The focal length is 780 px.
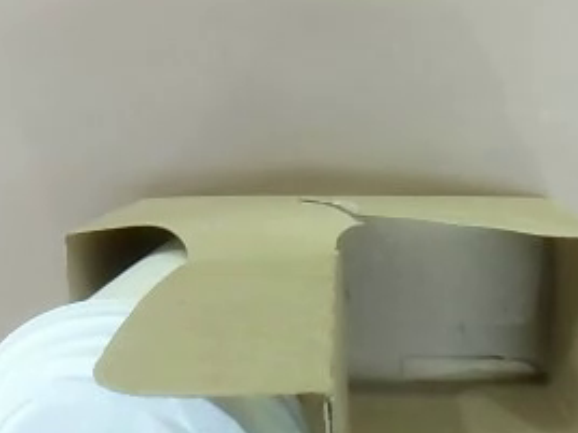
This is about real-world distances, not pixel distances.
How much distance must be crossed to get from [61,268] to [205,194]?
76 mm

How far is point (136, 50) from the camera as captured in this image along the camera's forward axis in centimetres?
33.2

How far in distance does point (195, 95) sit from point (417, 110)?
0.309ft

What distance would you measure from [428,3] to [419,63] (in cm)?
2.6

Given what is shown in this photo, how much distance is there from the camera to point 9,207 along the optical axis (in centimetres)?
34.7

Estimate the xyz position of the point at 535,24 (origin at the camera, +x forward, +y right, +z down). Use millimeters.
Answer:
(314, 103, -83)

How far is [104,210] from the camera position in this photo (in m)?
0.343

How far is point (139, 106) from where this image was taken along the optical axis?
336mm

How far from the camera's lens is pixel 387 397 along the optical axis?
0.334 metres

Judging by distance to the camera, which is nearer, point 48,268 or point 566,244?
point 566,244

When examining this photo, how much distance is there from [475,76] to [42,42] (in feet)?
0.622

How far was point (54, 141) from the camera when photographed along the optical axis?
0.341 meters

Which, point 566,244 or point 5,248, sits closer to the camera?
point 566,244

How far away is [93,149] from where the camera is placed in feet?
1.114

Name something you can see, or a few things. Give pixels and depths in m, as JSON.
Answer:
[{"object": "brown cardboard carrier", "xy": [466, 319], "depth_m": 0.332}]

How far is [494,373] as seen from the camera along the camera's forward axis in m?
0.333

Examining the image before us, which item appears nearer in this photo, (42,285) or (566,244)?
(566,244)

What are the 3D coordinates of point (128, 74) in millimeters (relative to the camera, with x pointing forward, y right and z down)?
(334, -70, -63)
